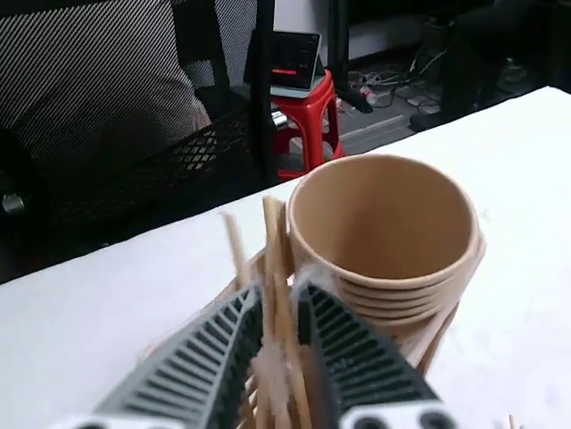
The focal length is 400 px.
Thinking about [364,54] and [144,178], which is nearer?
[144,178]

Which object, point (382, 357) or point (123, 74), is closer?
point (382, 357)

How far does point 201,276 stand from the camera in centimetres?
34.3

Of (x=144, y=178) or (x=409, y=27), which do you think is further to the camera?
(x=409, y=27)

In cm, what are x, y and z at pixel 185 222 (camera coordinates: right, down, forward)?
(-8.7, 1.3, 38.6)

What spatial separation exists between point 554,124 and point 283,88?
0.708 meters

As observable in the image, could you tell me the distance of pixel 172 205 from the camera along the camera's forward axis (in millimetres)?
664

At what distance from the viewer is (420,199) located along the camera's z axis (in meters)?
0.178

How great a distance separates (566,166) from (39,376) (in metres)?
0.502

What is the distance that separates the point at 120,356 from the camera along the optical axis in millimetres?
304

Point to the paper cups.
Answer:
(407, 291)

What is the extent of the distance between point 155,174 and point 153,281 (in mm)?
316

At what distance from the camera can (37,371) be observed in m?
0.303

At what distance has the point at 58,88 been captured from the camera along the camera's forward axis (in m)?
0.504

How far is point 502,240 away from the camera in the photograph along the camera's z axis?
342 millimetres

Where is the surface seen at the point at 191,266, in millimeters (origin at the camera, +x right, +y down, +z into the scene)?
(-73, 49, 351)

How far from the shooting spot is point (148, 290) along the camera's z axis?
13.34 inches
